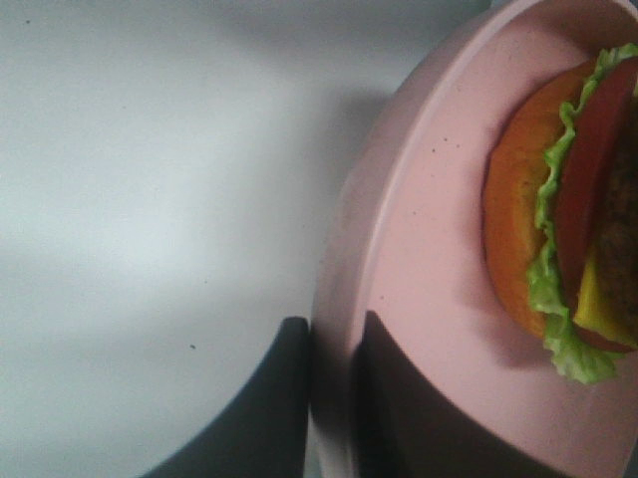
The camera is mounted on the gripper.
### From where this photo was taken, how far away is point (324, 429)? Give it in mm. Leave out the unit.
97

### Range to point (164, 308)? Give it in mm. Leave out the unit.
191

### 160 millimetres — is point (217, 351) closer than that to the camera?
nope

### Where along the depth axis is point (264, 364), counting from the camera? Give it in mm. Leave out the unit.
89

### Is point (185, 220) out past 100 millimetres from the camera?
yep

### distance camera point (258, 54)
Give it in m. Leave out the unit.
0.198

